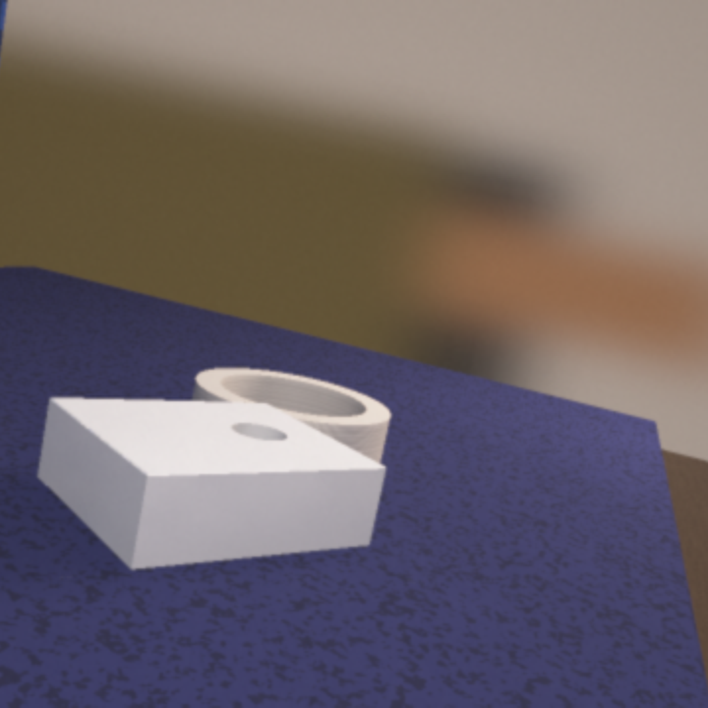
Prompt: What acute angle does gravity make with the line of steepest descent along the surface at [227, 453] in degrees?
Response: 90

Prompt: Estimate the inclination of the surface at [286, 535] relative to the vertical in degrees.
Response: 0

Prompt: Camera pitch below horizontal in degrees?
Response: 9

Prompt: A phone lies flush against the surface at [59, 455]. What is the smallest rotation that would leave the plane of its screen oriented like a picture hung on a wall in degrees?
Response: 0

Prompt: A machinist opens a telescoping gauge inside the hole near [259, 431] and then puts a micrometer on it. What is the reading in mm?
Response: 22

